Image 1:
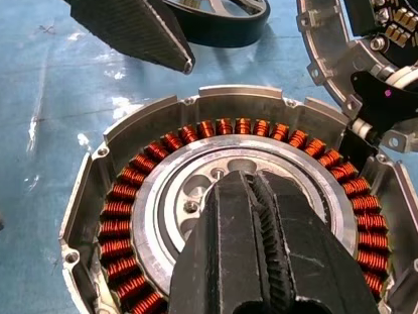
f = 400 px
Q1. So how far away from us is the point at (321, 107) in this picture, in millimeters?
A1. 127 millimetres

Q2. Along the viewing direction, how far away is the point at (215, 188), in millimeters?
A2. 89 millimetres

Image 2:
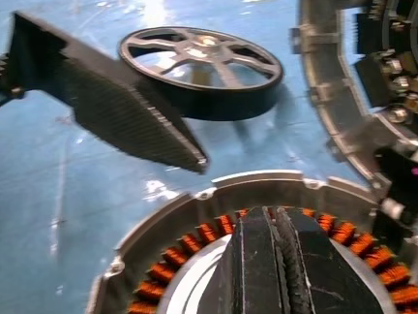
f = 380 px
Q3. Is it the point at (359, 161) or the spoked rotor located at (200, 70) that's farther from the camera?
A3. The spoked rotor located at (200, 70)

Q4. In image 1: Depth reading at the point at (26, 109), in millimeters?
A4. 167 millimetres

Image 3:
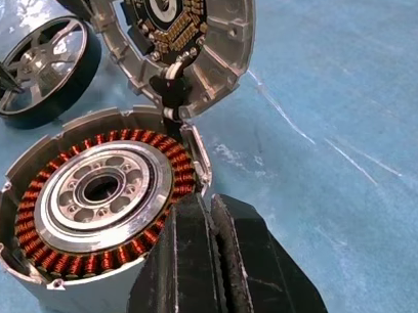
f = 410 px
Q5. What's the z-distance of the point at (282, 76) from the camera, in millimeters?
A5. 238 millimetres

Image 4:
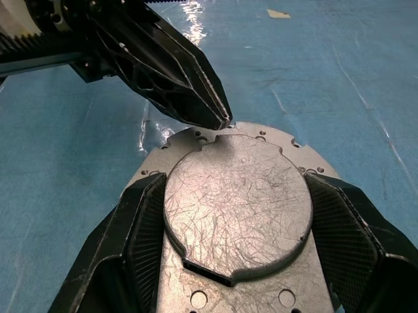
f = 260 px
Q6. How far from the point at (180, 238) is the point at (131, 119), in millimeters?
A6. 118 millimetres

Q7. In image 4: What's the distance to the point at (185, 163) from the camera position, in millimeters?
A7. 100 millimetres

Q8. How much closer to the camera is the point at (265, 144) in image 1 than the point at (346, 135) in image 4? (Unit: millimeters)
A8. 55 millimetres

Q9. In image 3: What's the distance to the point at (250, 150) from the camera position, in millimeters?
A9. 199 millimetres

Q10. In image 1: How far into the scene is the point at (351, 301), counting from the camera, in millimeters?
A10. 59 millimetres

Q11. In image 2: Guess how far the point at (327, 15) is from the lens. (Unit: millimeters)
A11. 104 millimetres

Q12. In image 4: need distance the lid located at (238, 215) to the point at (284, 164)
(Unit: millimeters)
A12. 29 millimetres

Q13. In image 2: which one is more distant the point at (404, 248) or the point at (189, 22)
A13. The point at (189, 22)

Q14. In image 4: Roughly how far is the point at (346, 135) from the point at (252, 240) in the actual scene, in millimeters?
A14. 135 millimetres

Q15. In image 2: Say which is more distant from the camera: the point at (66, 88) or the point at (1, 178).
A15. The point at (1, 178)

